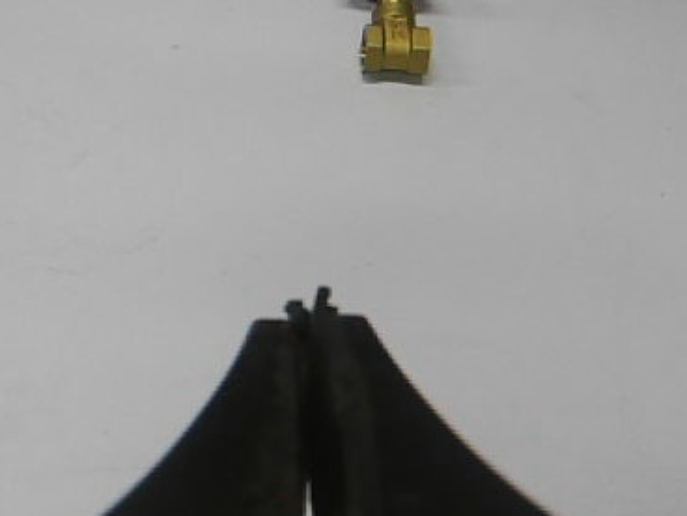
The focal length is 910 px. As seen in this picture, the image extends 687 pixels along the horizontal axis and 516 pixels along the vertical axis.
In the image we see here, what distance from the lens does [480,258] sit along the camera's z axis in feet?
1.336

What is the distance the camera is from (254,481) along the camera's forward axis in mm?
83

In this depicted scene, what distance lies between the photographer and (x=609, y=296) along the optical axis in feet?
1.319

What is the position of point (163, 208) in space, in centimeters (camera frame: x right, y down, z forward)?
(-8.0, -2.2, 40.4)

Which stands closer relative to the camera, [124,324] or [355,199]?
[124,324]

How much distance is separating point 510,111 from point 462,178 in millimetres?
56

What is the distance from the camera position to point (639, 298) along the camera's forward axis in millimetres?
403

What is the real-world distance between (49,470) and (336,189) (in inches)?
6.78

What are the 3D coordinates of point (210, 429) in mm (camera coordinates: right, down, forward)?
(-14, 17, 95)

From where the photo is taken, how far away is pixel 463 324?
1.268 ft

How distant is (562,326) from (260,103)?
178 mm

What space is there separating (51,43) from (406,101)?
0.184 meters

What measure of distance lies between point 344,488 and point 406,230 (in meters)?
0.328

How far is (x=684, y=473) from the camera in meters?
0.358

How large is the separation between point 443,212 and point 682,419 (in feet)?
0.422

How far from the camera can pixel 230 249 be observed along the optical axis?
39.6cm

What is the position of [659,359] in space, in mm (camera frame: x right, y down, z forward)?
(128, 40, 386)

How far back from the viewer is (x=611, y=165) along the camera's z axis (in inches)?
17.66

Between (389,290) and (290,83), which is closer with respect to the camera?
(389,290)

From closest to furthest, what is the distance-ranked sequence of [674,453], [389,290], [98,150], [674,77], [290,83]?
[674,453]
[389,290]
[98,150]
[290,83]
[674,77]

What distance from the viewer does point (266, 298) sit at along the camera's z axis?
1.260ft

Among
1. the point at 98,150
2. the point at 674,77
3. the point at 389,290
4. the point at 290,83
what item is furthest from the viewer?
the point at 674,77

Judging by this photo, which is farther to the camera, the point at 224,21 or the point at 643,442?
the point at 224,21
